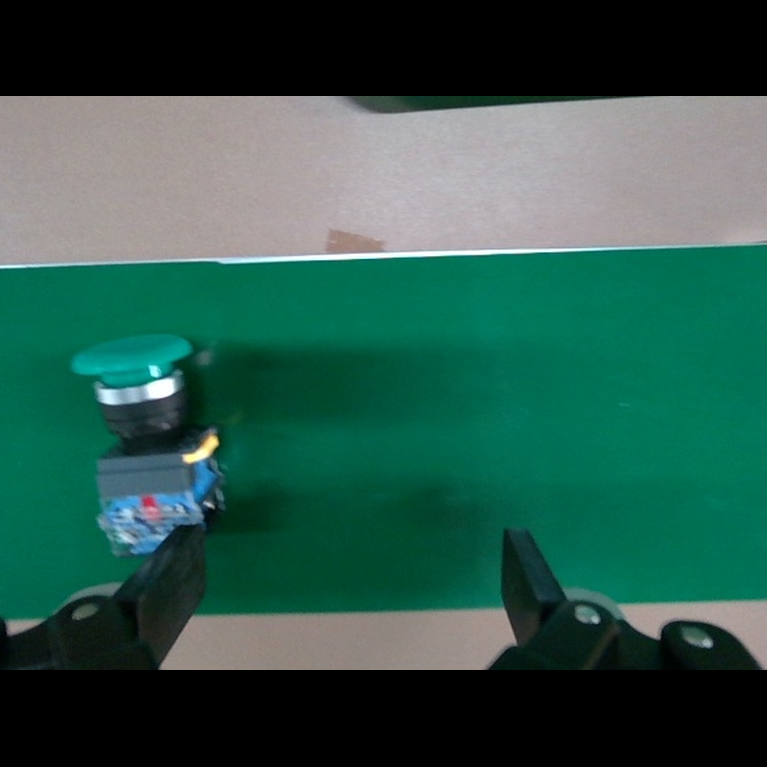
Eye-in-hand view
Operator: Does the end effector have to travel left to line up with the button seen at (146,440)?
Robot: Yes.
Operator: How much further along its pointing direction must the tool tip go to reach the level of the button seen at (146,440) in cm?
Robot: 1.6 centimeters.
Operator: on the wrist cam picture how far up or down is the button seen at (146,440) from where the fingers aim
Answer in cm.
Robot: 2.9 centimeters up.
